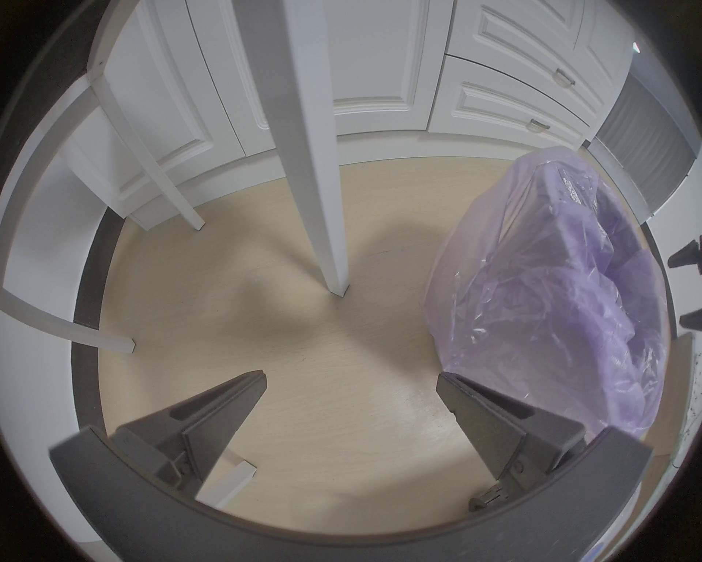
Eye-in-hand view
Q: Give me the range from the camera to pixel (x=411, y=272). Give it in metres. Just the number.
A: 0.311
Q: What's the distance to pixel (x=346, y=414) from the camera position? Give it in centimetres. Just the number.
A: 23.1
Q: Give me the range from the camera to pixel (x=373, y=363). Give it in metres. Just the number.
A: 0.258
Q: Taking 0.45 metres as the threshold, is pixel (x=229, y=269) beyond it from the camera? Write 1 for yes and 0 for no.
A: 0
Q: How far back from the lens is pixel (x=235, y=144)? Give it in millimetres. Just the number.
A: 286
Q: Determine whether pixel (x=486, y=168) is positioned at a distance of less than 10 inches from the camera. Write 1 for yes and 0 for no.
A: 0
